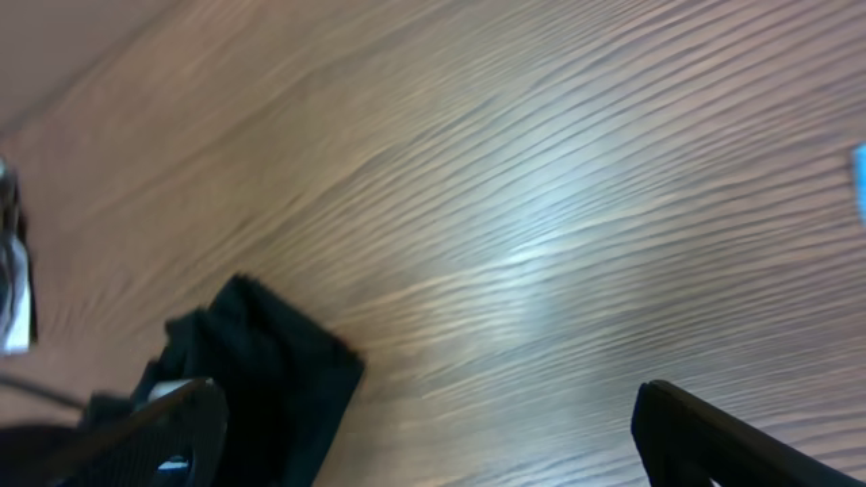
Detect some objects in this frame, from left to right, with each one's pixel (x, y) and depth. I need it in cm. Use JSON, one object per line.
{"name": "black cloth", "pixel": [287, 383], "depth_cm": 39.9}
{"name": "blue object", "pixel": [859, 154], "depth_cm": 26.8}

